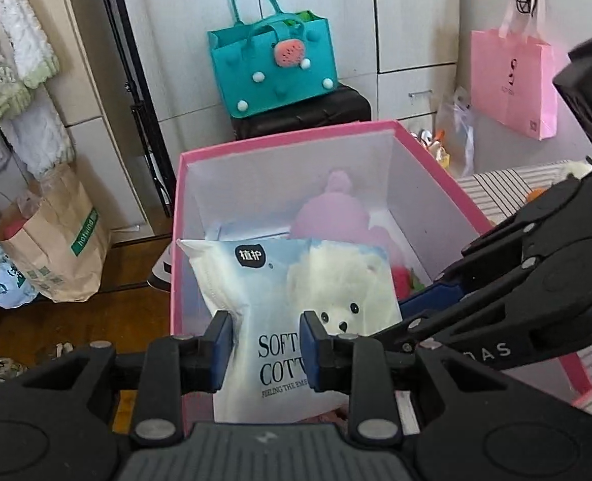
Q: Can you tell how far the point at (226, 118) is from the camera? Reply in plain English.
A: Maybe 102.0 centimeters.
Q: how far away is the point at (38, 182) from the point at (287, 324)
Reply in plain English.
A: Roughly 103.8 centimeters.
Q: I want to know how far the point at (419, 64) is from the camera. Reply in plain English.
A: It's 109.9 centimeters away.
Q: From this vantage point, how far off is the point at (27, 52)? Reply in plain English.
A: About 65.8 centimeters.
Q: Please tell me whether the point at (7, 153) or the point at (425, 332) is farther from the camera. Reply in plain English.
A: The point at (7, 153) is farther.
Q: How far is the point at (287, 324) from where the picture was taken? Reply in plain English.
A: The depth is 16.1 centimeters.
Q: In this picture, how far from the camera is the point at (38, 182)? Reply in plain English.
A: Looks like 88.2 centimeters.
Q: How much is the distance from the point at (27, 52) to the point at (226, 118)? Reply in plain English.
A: My estimate is 58.2 centimeters.
